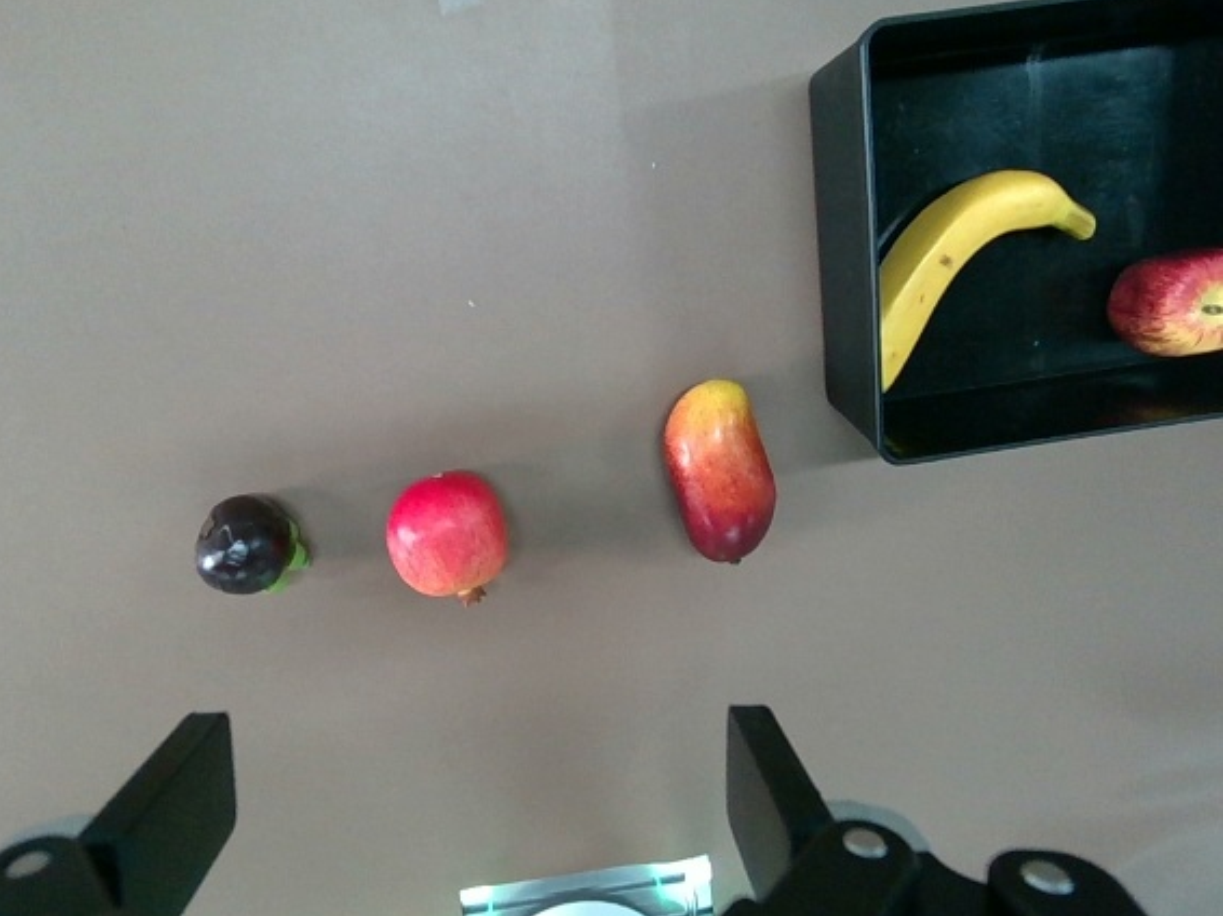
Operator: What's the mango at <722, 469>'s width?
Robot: About 6.3 cm
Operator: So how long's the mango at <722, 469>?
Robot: About 11.2 cm
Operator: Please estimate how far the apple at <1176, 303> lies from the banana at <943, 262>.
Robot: About 14.5 cm
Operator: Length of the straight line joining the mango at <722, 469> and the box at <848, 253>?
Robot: About 14.9 cm
